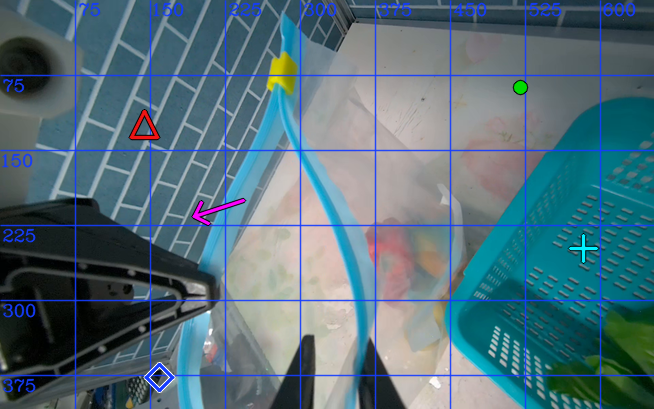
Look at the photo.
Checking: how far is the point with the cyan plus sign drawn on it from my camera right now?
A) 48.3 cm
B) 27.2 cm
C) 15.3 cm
B) 27.2 cm
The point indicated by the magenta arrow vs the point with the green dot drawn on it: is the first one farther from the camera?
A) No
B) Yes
B) Yes
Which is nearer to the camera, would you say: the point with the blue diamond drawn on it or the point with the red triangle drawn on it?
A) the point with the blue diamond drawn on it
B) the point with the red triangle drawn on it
B) the point with the red triangle drawn on it
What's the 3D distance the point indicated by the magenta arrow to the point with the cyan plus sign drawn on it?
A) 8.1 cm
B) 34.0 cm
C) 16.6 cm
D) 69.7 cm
D) 69.7 cm
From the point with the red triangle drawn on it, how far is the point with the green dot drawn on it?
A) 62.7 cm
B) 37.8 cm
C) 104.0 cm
A) 62.7 cm
